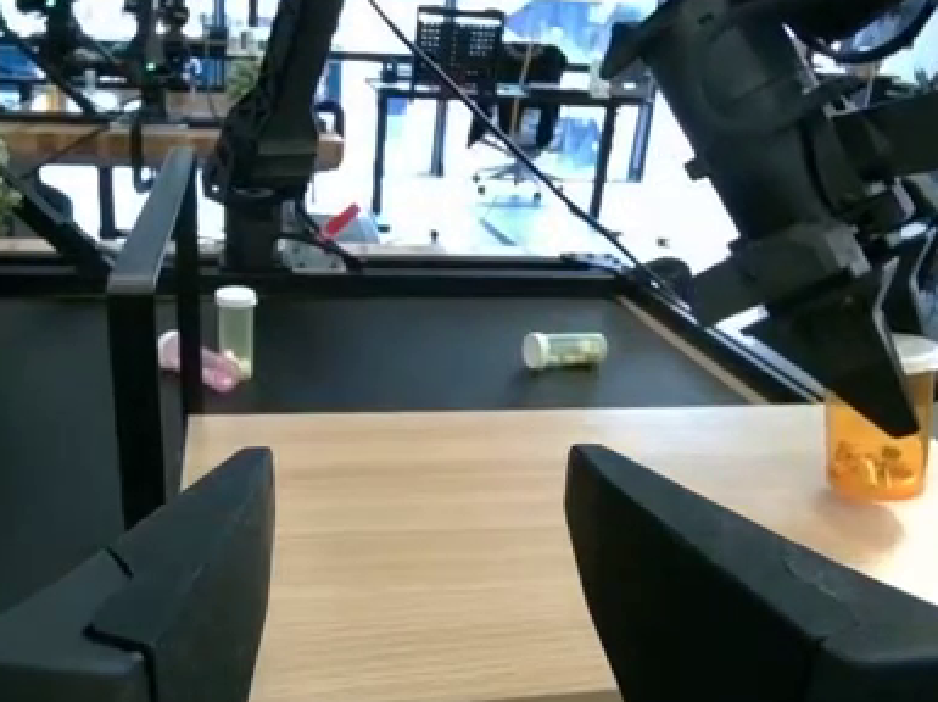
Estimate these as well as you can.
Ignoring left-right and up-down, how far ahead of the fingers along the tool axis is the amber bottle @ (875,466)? 21.5 centimetres
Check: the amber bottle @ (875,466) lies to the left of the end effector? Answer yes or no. no
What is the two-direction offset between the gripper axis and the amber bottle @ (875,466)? right 21.9 centimetres and down 11.5 centimetres
